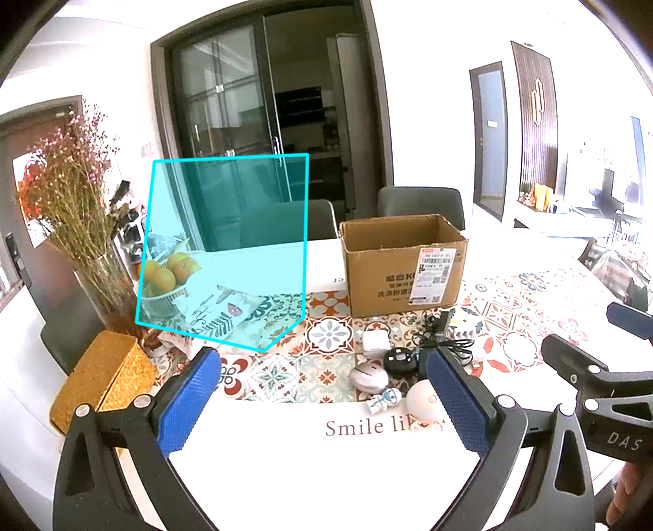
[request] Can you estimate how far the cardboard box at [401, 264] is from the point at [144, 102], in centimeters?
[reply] 210.0cm
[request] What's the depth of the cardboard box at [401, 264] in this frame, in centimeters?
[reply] 43.3cm
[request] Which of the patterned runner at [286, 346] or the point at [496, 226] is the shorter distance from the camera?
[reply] the patterned runner at [286, 346]
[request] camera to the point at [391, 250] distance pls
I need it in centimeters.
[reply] 41.6cm
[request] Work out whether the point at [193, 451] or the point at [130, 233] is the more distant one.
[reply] the point at [130, 233]
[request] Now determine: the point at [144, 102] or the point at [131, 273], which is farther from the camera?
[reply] the point at [131, 273]
